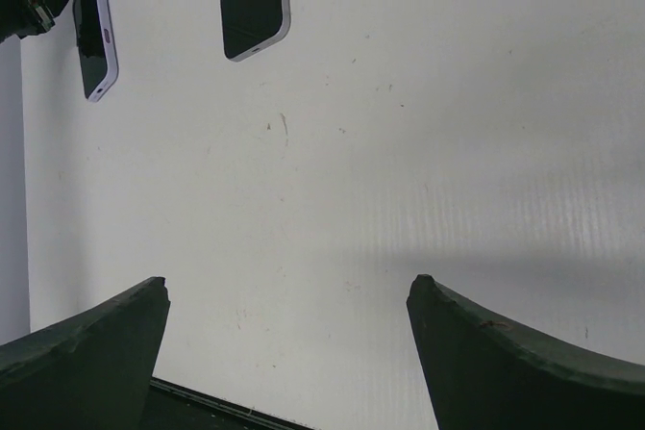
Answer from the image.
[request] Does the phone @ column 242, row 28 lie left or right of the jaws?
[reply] left
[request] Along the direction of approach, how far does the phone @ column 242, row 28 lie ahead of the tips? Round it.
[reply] 27 centimetres
